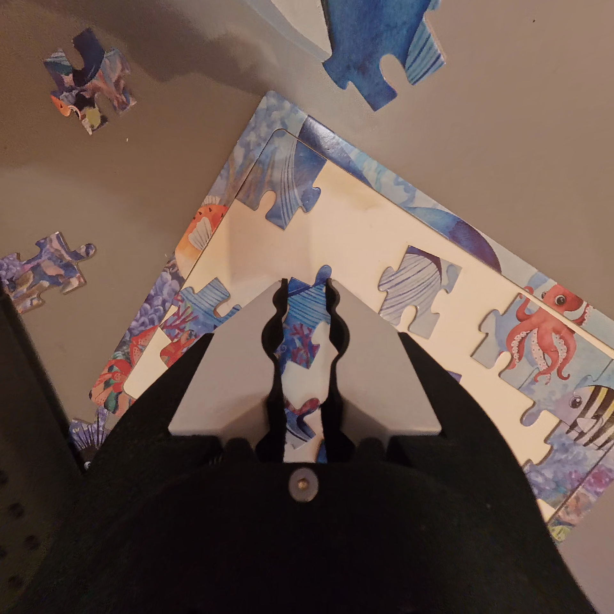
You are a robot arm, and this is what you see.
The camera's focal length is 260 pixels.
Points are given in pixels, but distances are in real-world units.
- dist the spot at pixel (21, 297) to the spot at pixel (465, 577): 9.4 in
- dist the spot at pixel (468, 429) to the spot at pixel (405, 124): 6.2 in
- dist the spot at pixel (587, 385) to the spot at pixel (545, 501): 3.1 in
- the spot at pixel (465, 577) or the spot at pixel (21, 297) farther away: The spot at pixel (21, 297)
- the spot at pixel (587, 385) depth (from camera): 6.1 in
- depth difference (the spot at pixel (405, 124) farther than the spot at pixel (468, 429)): 3.3 in
- viewer distance to the spot at pixel (117, 113): 5.9 in
- depth reading for the spot at pixel (545, 501): 6.4 in
